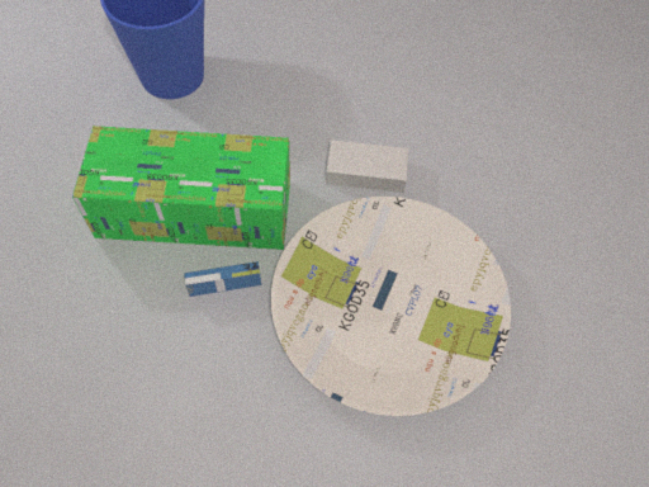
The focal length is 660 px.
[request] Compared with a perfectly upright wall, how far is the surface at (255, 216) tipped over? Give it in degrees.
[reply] around 0°
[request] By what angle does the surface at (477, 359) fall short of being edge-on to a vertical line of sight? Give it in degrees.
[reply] around 66°
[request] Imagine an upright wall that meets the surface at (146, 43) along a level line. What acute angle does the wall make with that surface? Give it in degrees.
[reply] around 8°
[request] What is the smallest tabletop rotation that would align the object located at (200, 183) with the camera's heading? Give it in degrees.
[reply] around 90°
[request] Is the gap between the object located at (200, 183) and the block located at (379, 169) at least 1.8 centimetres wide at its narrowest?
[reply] yep
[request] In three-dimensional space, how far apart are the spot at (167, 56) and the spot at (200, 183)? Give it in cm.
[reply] around 14.0 centimetres
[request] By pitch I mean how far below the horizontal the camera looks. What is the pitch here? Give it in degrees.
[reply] around 60°
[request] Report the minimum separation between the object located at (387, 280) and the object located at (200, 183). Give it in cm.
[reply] around 0.5 centimetres
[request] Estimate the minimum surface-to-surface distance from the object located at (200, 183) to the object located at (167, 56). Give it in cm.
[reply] around 7.9 centimetres
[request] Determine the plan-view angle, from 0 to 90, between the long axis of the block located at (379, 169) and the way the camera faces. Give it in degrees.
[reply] around 86°
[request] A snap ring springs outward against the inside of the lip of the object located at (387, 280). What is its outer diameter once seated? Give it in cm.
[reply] around 18.5 centimetres
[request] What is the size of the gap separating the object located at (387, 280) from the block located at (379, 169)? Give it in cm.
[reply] around 1.7 centimetres
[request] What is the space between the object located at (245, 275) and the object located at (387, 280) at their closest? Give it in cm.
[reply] around 1.0 centimetres
